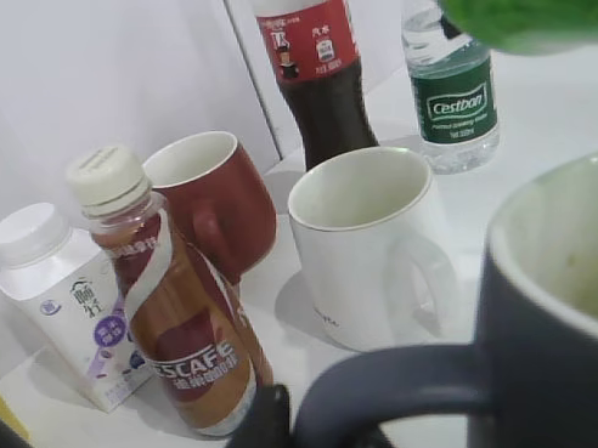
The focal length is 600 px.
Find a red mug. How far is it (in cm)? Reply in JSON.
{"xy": [215, 199], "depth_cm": 40.6}
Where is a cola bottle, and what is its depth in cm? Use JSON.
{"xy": [319, 73], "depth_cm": 40.4}
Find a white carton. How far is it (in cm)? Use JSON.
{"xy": [63, 302], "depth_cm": 33.2}
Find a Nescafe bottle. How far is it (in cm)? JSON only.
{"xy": [176, 316], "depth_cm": 28.2}
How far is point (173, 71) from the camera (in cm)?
48.5
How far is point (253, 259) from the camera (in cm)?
44.8
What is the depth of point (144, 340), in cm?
29.1
